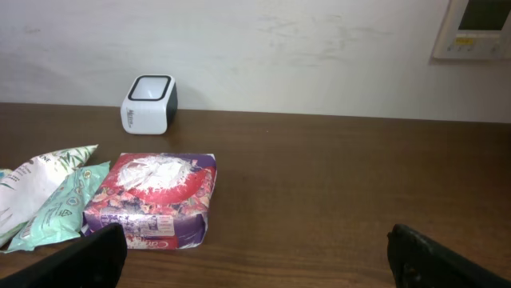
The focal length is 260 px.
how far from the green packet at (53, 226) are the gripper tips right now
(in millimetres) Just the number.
281
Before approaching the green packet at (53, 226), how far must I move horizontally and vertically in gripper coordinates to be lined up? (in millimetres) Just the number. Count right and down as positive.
(-213, 123)
